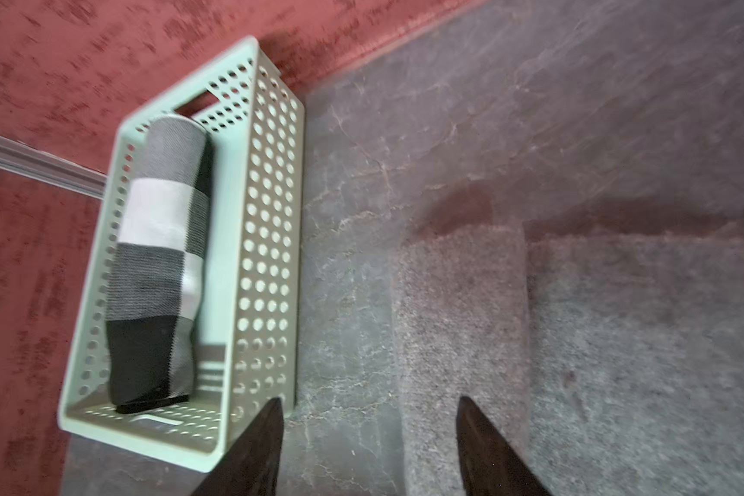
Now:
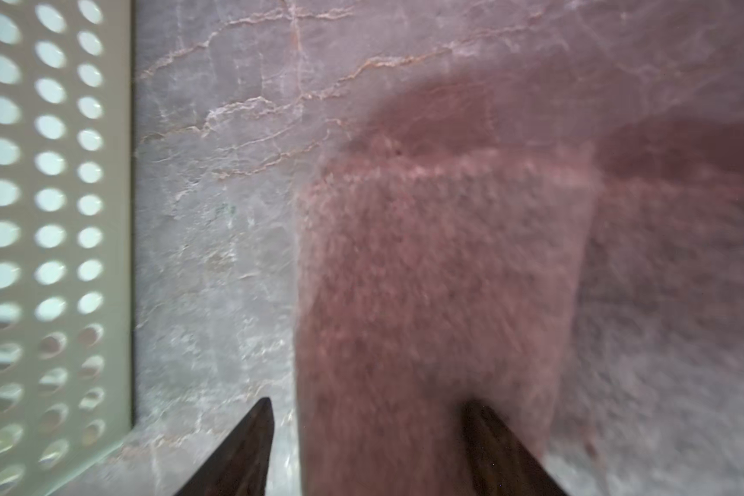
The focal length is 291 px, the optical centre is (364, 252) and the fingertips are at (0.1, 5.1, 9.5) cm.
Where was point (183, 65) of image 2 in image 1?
[327, 199]
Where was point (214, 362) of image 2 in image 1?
[343, 362]
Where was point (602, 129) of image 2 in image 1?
[560, 209]
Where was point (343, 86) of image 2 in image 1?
[412, 201]
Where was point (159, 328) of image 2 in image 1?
[311, 343]
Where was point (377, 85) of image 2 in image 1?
[430, 199]
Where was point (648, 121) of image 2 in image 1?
[586, 202]
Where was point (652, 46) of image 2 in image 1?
[581, 164]
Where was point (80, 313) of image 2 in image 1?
[279, 330]
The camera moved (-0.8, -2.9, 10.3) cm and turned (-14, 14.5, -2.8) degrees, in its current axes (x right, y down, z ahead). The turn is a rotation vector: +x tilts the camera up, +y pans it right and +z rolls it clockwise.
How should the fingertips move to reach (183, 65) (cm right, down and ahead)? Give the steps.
Match in image 1: (327, 199)
Lens distortion: small
With the camera's turn undone = (327, 199) rotated by (14, -14.5, 2.8) degrees = (246, 109)
Parallax in x = 246 - 183 = 63 px
Pixels from centre = 246 - 364 = -118 px
Depth = (focal length * move right - pixels from centre * move ahead) / parallax = (291 * (-0.8) - (-118) * 10.3) / 63 = (-232.8 - (-1215.4)) / 63 = 982.6 / 63 = 15.6 cm
Right of the camera ≈ -9.7 cm
Down from the camera ≈ -9.3 cm
From the fingertips = (right, down, depth) - fingertips = (-9.7, -9.3, 15.6) - (0.1, 5.1, 9.5) = (-9.8, -14.4, 6.1) cm
Between the fingers? no
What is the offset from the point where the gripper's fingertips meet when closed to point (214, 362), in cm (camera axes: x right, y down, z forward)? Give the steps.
Match in image 1: (343, 362)
Lens distortion: small
With the camera's turn undone = (343, 362) rotated by (14, -14.5, 2.8) degrees = (266, 287)
Parallax in y = 287 - 362 = -75 px
Pixels from centre = 287 - 252 = 35 px
Depth = (focal length * move down - pixels from centre * move ahead) / parallax = (291 * (-2.9) - 35 * 10.3) / (-75) = (-843.9 - 360.5) / (-75) = -1204.4 / (-75) = 16.1 cm
Right of the camera ≈ -8.3 cm
Down from the camera ≈ 5.7 cm
From the fingertips = (right, down, depth) - fingertips = (-8.3, 5.7, 16.1) - (0.1, 5.1, 9.5) = (-8.4, 0.6, 6.6) cm
Between the fingers? no
